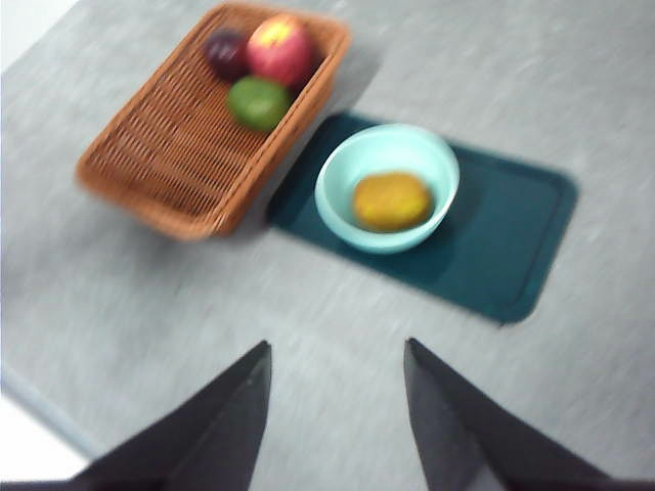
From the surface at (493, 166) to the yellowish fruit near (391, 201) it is 123 mm.
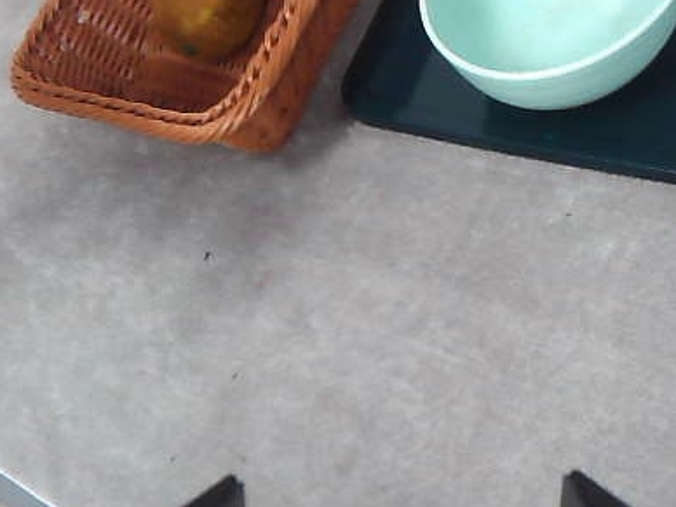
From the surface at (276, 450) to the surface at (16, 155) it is 306 mm.
